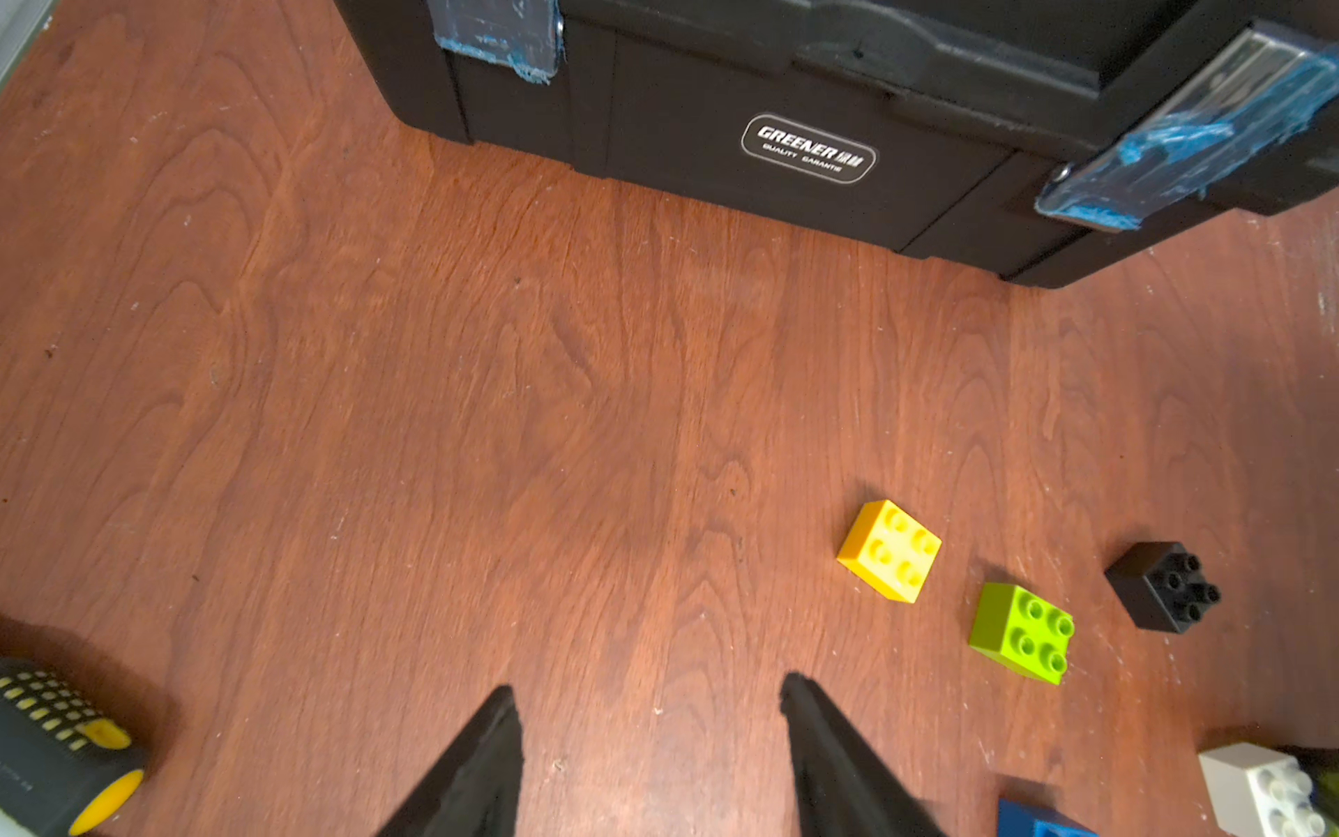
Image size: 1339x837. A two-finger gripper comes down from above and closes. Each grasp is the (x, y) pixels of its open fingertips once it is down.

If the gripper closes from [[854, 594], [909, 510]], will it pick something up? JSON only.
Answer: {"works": true}

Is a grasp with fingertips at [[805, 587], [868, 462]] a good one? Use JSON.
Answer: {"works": false, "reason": "slips"}

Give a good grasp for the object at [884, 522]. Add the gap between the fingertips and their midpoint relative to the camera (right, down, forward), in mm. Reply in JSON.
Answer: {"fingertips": [[836, 514], [927, 585]], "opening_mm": 55, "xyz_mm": [106, 58, 227]}

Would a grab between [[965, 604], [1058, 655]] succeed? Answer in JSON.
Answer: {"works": true}

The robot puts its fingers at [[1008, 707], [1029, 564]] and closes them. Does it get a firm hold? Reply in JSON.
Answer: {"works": true}

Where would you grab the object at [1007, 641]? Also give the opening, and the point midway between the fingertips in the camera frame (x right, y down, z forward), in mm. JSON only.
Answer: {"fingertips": [[988, 710], [1022, 550]], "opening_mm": 75, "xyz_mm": [169, 94, 229]}

